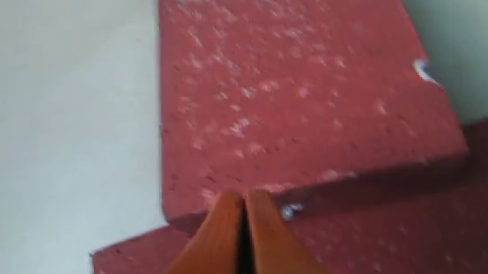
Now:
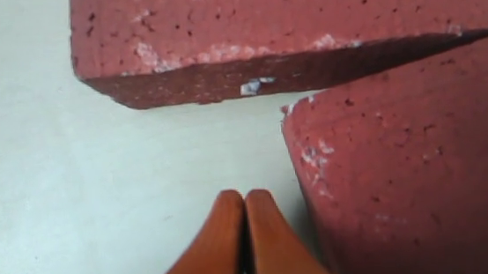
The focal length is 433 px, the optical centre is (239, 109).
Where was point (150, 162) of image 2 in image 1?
hidden
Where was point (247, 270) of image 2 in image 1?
on the gripper
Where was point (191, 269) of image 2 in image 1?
on the gripper
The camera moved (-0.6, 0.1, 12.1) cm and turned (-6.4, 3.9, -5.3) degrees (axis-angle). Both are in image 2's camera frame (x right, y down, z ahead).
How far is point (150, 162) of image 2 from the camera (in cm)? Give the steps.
In image 1: hidden, so can't triangulate
Depth: about 15.7 cm
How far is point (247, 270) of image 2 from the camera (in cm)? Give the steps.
In image 1: it moves with the camera, so can't triangulate
Depth: about 10.1 cm
